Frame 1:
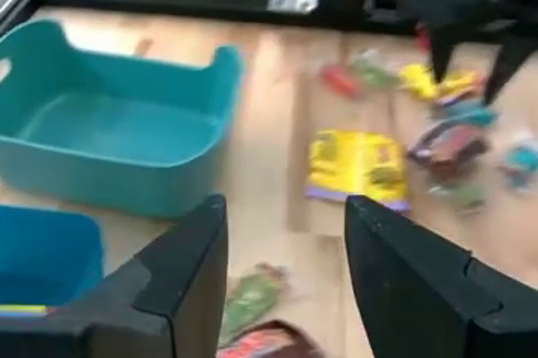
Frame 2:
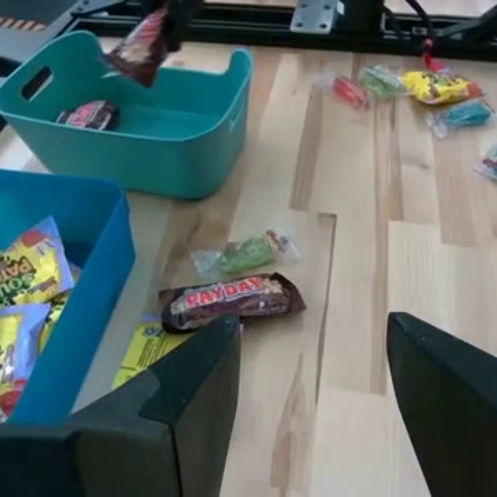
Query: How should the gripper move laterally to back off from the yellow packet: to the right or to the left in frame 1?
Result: Left.
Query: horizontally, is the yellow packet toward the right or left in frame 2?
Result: Left.
